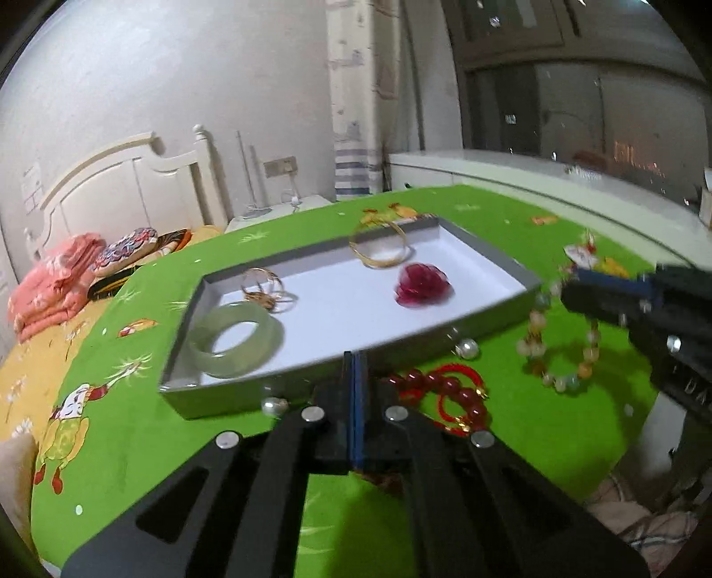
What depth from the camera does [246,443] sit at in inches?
2.66

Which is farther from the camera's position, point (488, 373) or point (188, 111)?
point (188, 111)

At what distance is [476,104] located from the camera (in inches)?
35.93

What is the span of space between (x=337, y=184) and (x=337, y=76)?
54.6 cm

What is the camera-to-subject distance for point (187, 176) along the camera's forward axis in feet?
3.729

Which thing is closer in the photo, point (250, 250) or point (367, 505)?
point (367, 505)

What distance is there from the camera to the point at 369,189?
3.459 ft

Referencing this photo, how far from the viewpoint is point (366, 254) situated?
1.029 feet

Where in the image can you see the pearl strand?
(274, 407)

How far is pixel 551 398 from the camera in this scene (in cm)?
13.0

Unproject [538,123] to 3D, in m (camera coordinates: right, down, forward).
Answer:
(0.753, -0.691, 0.776)

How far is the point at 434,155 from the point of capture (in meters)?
0.772

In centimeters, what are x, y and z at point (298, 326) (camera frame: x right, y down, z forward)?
(-4.7, 2.9, 22.7)

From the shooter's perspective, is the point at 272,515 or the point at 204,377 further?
the point at 204,377

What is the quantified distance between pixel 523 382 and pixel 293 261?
0.249 meters

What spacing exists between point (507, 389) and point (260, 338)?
0.178 meters

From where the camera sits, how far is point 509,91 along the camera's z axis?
2.514 feet

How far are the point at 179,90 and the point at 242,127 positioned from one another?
1.529 feet

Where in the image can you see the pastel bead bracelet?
[559, 345]
